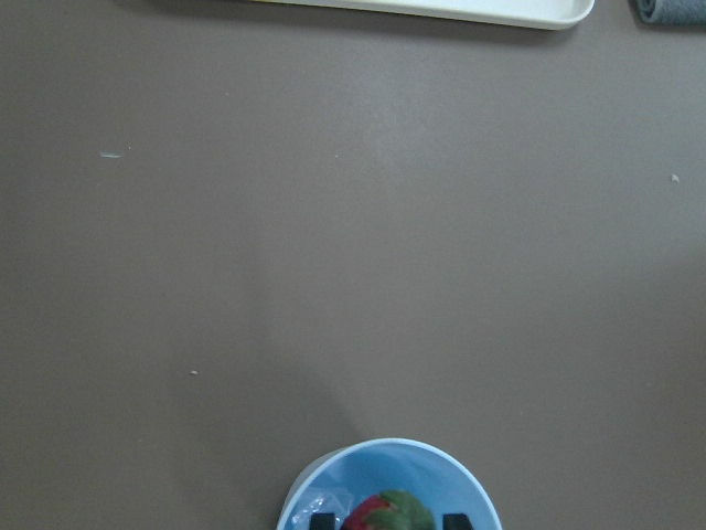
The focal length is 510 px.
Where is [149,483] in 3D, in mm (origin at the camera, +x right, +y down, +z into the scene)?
(-89, 93, 223)

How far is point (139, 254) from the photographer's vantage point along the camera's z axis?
0.809 feet

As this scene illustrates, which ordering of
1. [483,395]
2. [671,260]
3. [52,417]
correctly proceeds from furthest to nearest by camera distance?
[671,260] → [483,395] → [52,417]

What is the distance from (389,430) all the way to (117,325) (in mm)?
138

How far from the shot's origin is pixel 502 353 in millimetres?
272

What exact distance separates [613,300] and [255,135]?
22.2cm

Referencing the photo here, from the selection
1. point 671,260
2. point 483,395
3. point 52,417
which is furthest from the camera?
point 671,260

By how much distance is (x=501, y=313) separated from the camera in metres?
0.278

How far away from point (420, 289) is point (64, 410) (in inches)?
6.93

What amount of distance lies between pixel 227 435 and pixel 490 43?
0.276 m

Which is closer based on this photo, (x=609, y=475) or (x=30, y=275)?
(x=30, y=275)

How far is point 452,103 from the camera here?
1.005ft

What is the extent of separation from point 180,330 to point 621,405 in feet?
0.769

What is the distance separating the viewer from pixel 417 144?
294 mm

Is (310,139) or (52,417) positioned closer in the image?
(52,417)

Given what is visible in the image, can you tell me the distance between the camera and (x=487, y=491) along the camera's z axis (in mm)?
252

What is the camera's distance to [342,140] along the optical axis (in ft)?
0.934

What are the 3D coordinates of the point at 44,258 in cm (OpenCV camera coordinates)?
(-14.3, -0.4, 23.7)

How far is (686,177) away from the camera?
0.329 metres

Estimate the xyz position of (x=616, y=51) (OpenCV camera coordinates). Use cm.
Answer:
(17.7, -14.6, 34.4)

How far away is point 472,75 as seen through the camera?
0.314 meters

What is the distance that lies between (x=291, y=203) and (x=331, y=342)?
0.247 feet

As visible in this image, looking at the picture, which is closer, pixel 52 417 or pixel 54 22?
pixel 52 417
